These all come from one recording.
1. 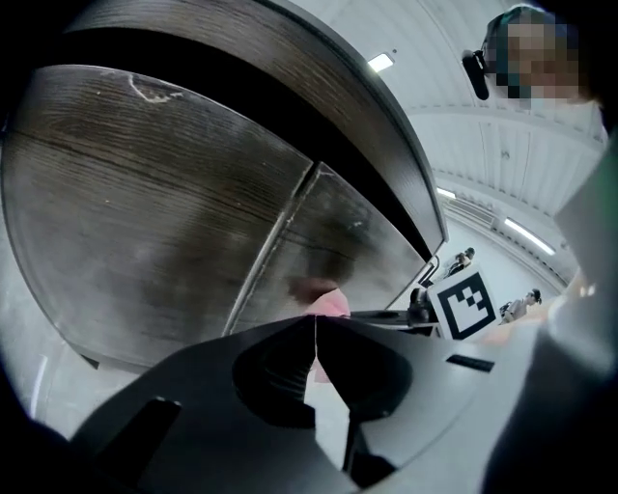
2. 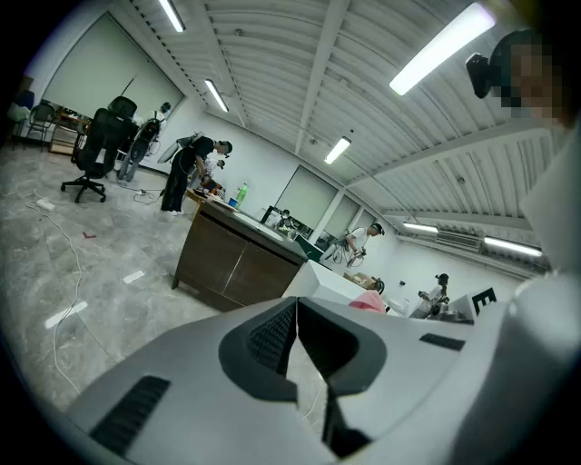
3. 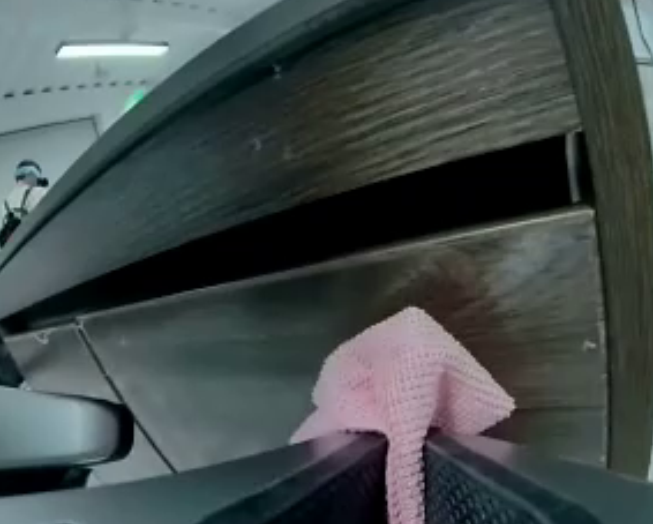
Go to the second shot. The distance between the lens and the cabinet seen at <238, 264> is 86.6 cm.
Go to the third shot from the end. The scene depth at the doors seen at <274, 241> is 12.5 cm.
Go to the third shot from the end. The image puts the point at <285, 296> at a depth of 17.0 cm.
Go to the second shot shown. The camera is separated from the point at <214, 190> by 347.9 cm.
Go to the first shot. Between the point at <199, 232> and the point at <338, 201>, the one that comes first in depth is the point at <199, 232>.
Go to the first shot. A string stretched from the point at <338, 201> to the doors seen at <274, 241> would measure 6.7 cm.
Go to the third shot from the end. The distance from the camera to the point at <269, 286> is 15.1 cm.
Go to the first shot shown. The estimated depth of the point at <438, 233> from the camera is 25.8 cm.
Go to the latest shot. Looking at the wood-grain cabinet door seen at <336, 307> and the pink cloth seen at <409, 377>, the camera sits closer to the pink cloth.
